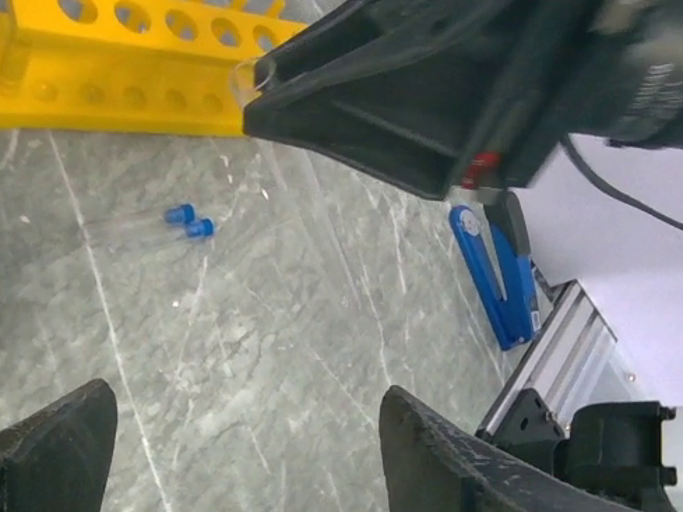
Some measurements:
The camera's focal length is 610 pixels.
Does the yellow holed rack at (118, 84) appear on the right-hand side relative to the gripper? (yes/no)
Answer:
No.
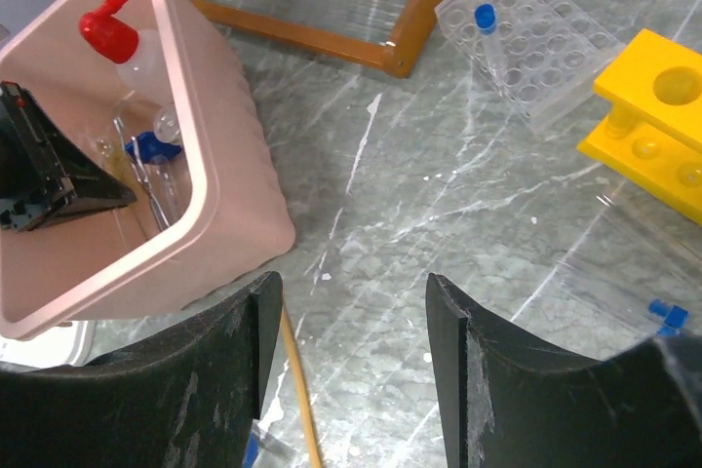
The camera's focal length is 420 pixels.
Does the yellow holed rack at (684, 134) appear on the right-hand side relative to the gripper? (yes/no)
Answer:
Yes.
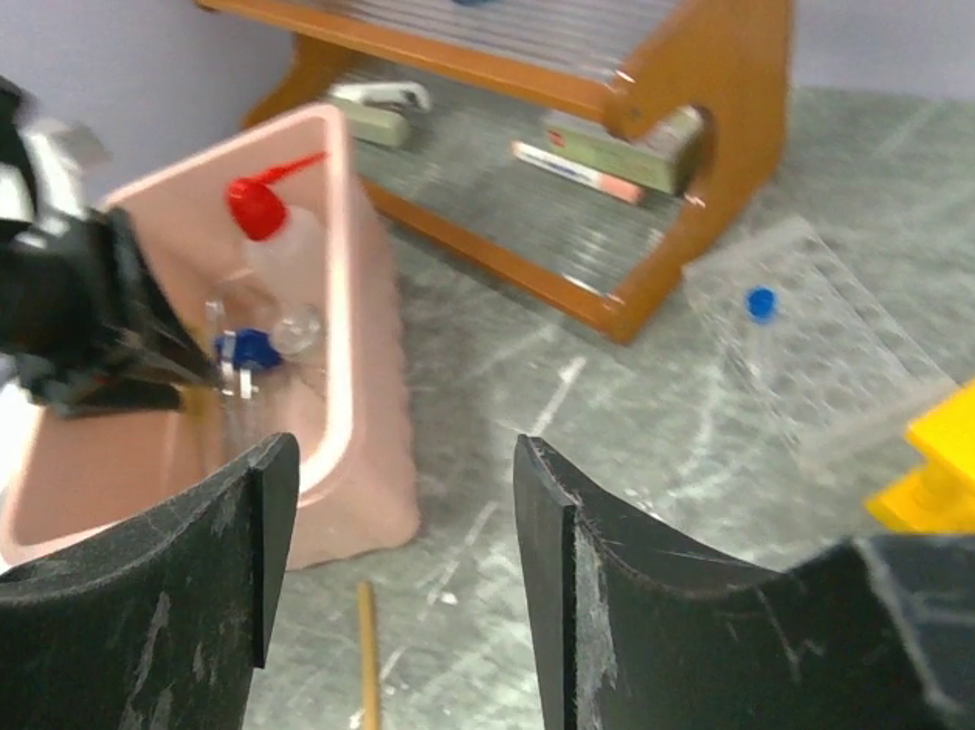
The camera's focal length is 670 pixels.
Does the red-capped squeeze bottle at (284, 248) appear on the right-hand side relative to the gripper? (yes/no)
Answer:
No.
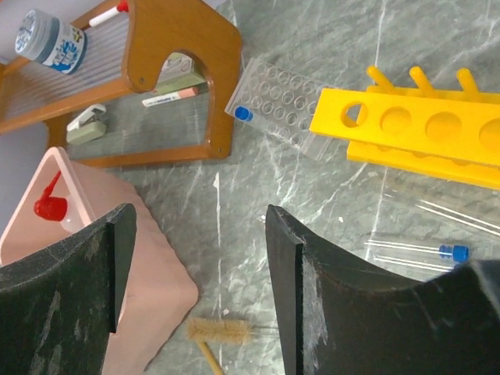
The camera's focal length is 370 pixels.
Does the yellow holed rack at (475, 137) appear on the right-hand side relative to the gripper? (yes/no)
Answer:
Yes.
